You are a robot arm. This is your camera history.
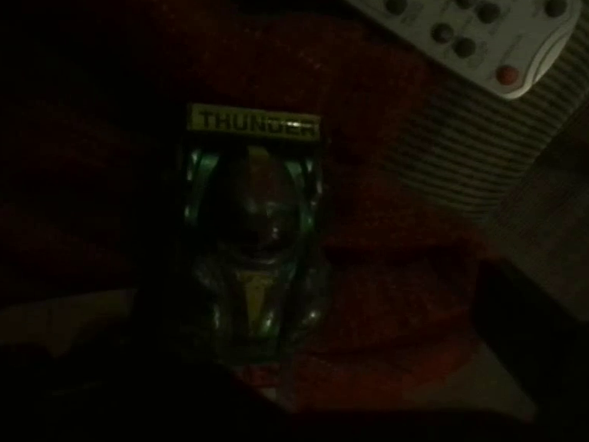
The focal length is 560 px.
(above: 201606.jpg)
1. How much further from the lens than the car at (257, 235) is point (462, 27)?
3.7 cm
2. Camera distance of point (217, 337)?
17.7 cm
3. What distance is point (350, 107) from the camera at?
21.2 cm
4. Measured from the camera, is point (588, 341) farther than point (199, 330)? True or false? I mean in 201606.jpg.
False
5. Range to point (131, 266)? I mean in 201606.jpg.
21.2 cm
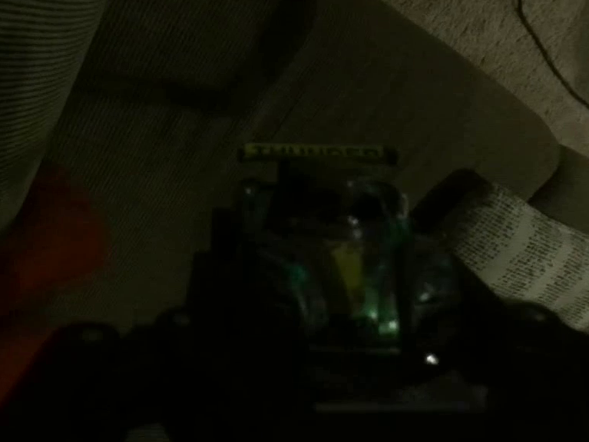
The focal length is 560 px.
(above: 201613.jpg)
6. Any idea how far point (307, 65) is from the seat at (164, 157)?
20.4 cm
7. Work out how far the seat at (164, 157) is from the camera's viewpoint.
67.8 cm
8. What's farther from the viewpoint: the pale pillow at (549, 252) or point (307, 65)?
The pale pillow at (549, 252)
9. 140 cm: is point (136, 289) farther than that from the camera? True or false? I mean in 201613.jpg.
False
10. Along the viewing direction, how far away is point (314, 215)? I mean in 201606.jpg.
20.3 cm
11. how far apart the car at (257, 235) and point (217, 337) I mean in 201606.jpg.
3.5 cm
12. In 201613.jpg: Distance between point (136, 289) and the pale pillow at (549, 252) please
65.5 cm
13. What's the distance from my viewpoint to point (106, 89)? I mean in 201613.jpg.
58.8 cm
